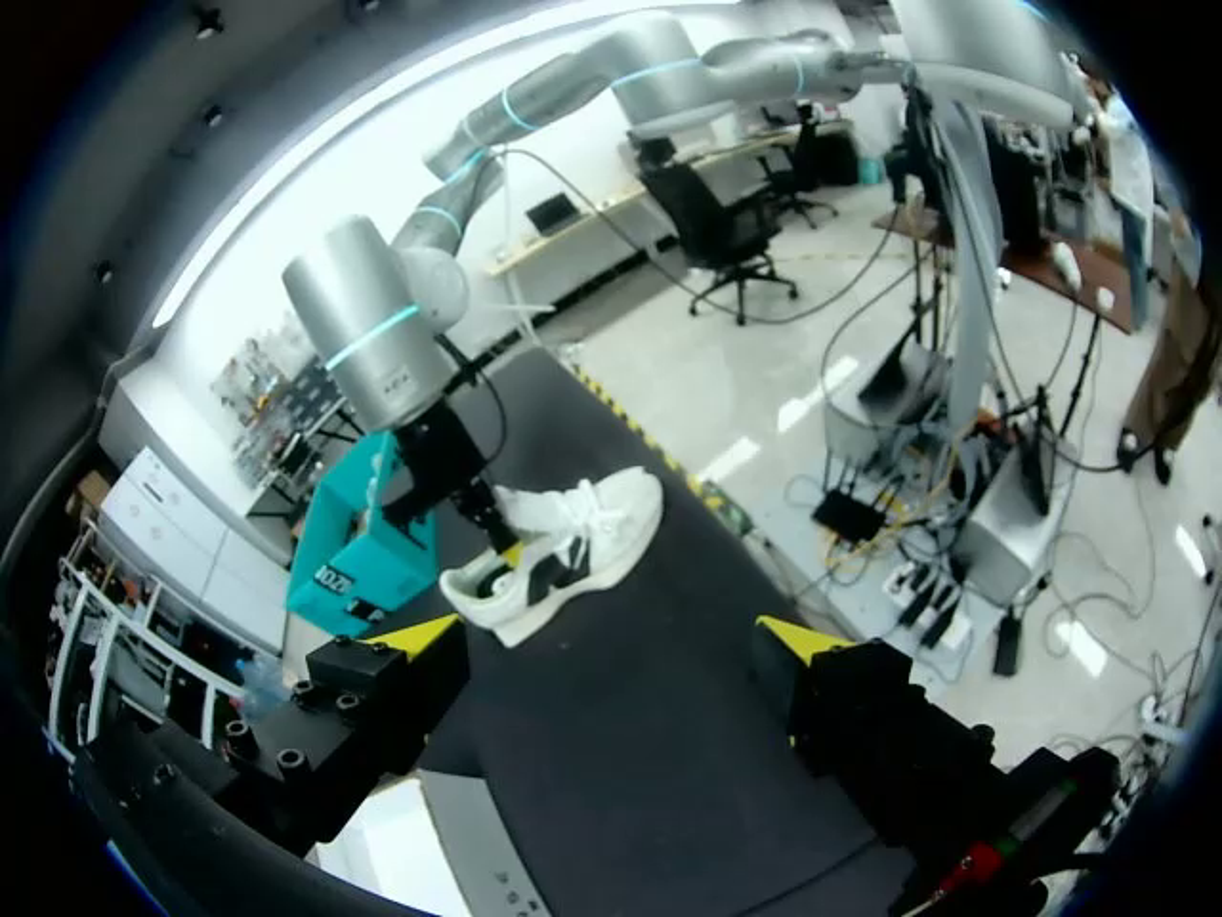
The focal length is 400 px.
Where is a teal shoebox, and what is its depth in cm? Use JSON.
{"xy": [354, 558], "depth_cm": 52.7}
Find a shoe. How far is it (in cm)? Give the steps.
Pixel: (604, 524)
Opposite edges: (452, 605), (658, 480)
Span in the image = √((658 - 452)² + (605 - 480)²) = 241 px
Actual span ≈ 28.7 cm
Distance = focal length · actual span / span in the image = 400 · 28.7 / 241 = 47.6 cm
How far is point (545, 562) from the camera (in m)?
0.440
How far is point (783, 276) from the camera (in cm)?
220.0
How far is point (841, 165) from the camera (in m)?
2.796
